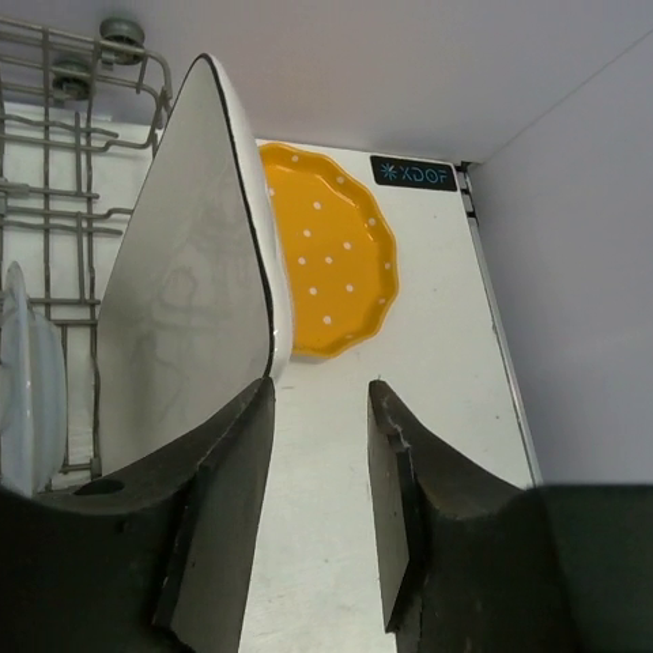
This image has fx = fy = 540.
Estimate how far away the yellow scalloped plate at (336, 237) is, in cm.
50.3
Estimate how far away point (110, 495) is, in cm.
6.8
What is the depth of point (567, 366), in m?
0.545
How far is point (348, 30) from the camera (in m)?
0.398
